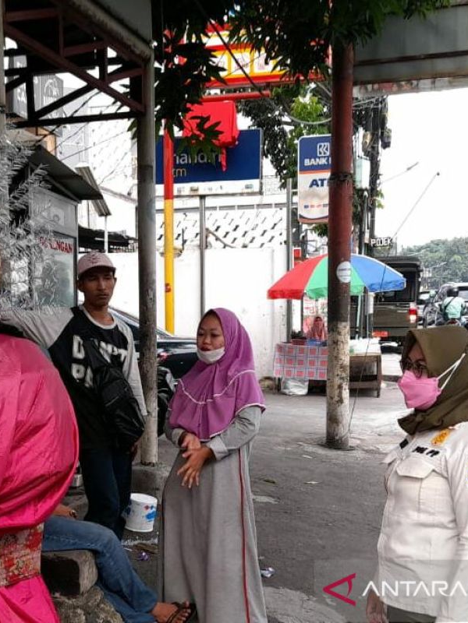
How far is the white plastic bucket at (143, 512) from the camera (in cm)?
411.3
